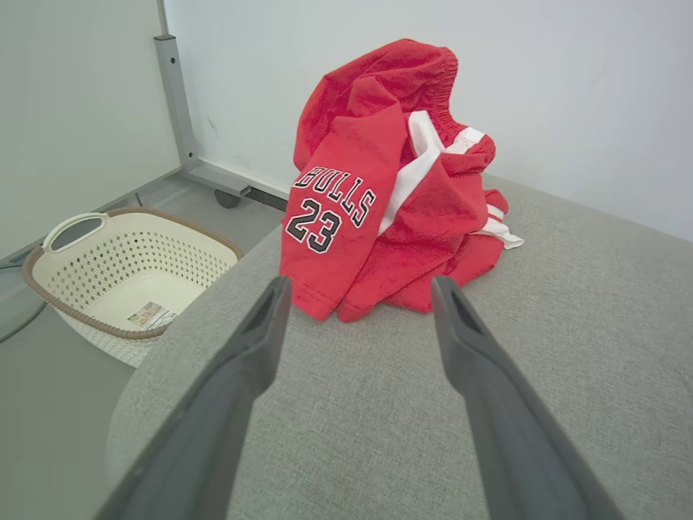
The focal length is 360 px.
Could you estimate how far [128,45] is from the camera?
0.65 meters

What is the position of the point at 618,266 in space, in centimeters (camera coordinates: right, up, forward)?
(25.8, -0.6, 32.2)

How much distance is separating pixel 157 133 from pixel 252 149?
20.8 cm

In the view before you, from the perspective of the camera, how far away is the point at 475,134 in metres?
0.30

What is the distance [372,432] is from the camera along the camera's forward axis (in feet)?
0.70

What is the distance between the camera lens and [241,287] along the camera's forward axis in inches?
11.83

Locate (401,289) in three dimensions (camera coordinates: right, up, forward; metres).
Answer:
(0.041, -0.022, 0.263)

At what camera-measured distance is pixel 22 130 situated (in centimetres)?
55.6

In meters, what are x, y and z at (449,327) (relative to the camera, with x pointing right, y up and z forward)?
(0.024, -0.016, 0.083)

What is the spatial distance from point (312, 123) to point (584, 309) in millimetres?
268

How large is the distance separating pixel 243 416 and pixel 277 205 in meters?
0.88

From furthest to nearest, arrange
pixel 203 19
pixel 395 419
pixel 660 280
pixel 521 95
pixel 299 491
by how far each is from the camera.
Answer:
pixel 203 19 → pixel 521 95 → pixel 660 280 → pixel 395 419 → pixel 299 491

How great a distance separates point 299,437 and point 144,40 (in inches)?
31.46

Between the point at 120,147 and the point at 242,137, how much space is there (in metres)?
0.26

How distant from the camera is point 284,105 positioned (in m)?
0.74

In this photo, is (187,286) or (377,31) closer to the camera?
(377,31)

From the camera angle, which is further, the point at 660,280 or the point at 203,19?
the point at 203,19

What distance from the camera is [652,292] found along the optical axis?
0.978 feet

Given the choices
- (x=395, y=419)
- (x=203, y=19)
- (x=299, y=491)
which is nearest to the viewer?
(x=299, y=491)

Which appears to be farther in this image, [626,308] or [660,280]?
[660,280]

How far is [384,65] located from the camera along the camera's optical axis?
285mm

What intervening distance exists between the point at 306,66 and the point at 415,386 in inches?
25.40

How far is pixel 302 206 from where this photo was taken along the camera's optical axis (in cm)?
25.3
